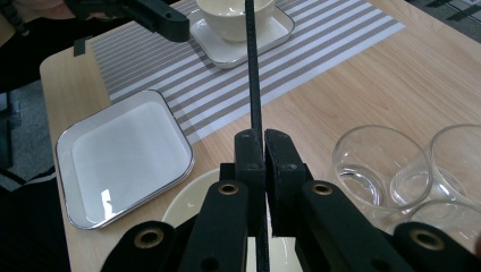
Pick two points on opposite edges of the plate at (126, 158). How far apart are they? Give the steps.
Physical size: about 15.3 cm
Edges: (63, 190), (177, 124)
Size in the image = sqrt((177 - 63)^2 + (190 - 124)^2) = 132 px
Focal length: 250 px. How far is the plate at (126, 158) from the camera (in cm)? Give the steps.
Depth = focal length * physical size / size in the image = 250 * 15.3 / 132 = 29.0 cm
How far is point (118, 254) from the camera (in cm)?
5.1
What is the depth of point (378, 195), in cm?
26.2
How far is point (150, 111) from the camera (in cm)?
34.6
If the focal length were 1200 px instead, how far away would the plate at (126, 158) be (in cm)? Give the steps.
Depth = focal length * physical size / size in the image = 1200 * 15.3 / 132 = 139.1 cm
